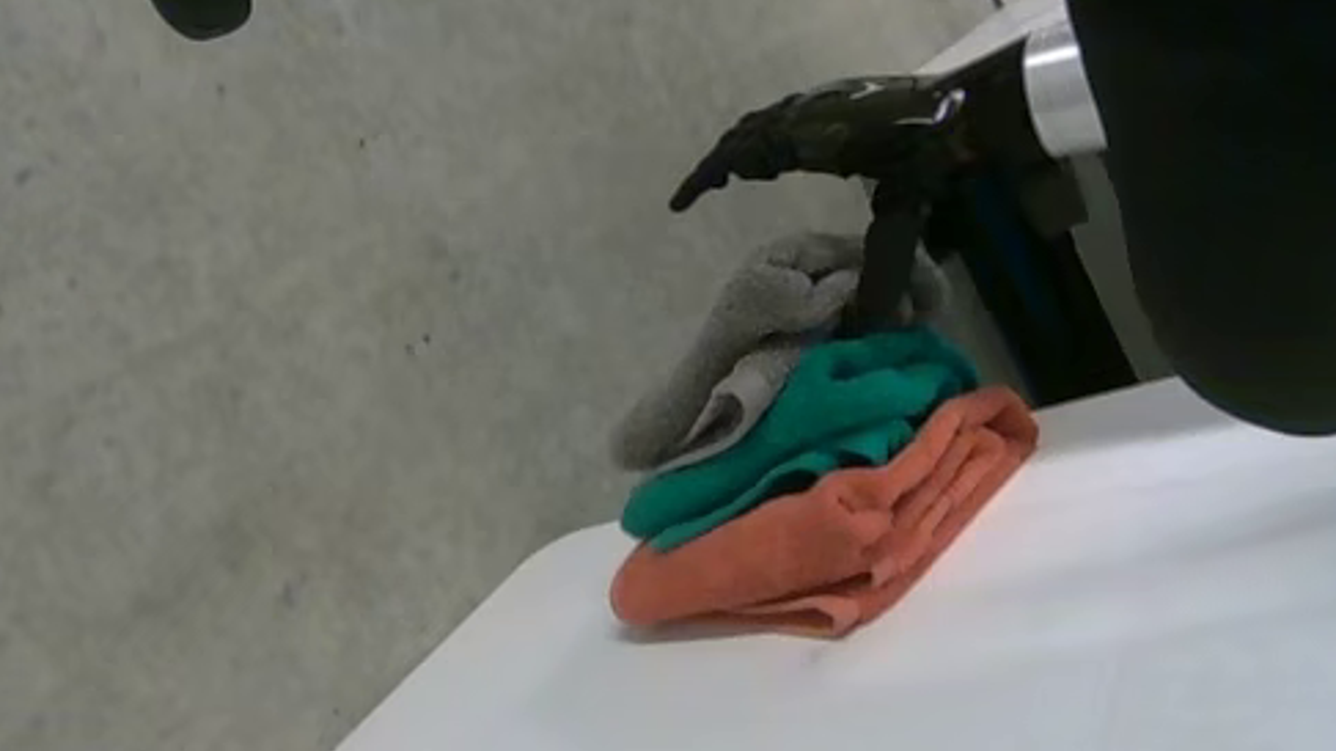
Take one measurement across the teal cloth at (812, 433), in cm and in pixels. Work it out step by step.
Physical size: about 19.5 cm
Opposite edges: (665, 549), (935, 337)
Size in the image = sqrt((935 - 665)^2 + (549 - 337)^2) = 343 px
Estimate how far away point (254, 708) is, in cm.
71.9
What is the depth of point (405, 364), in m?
0.908
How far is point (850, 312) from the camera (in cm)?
56.9
